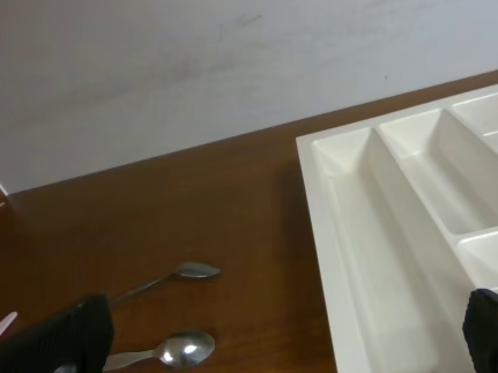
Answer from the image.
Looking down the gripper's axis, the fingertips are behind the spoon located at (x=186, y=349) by 125 mm.
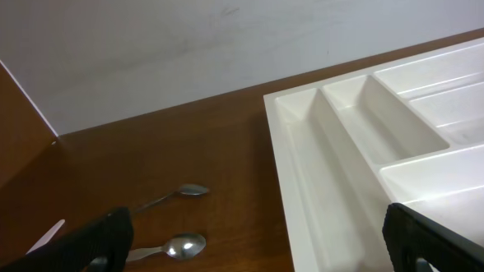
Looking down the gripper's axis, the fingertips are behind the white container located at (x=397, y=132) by 244 mm.
